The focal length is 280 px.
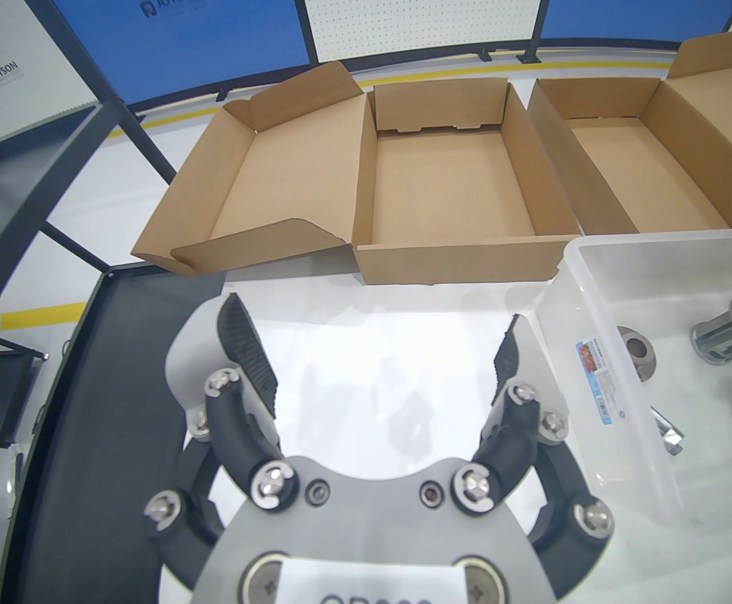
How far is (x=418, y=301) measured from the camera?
0.296 m

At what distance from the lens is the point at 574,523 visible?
61mm

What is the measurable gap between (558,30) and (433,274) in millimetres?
2200

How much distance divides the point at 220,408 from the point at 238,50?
7.580 feet

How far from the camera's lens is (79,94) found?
5.561 feet

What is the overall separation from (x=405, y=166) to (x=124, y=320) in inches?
26.02

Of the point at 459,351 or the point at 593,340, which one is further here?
the point at 459,351

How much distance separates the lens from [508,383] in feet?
0.278

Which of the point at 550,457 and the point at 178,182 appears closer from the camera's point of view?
the point at 550,457

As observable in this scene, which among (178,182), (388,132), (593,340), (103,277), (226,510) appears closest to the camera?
(593,340)

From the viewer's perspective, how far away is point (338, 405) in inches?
10.22

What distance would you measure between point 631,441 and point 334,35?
7.237 feet

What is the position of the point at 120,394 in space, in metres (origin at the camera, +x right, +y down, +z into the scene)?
(-0.464, 0.173, 0.501)

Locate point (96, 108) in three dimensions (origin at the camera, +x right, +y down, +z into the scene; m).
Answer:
(-0.318, -0.236, 0.296)

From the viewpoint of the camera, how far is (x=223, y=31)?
1.498 metres

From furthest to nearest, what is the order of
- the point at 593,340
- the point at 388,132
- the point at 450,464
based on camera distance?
1. the point at 388,132
2. the point at 593,340
3. the point at 450,464

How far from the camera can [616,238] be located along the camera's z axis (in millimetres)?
201

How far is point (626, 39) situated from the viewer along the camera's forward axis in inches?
54.46

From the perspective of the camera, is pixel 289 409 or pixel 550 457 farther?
pixel 289 409

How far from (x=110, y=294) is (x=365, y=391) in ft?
2.342

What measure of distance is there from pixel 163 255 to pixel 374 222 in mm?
249

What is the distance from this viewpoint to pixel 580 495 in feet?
0.217

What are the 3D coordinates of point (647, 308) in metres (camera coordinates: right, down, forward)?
(0.300, 0.003, 0.266)
